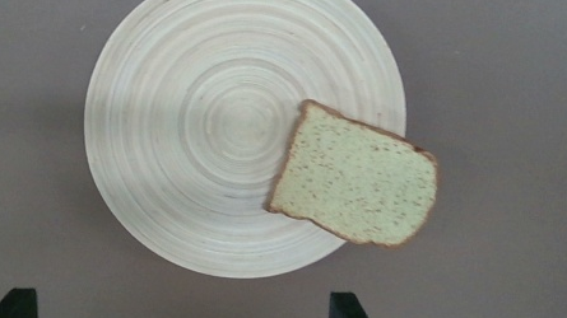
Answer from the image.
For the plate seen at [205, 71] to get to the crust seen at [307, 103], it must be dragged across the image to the right.
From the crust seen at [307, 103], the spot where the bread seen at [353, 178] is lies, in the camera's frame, 4.2 cm right, 7.1 cm down and 0.8 cm back.
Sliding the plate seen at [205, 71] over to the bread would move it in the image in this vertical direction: down.
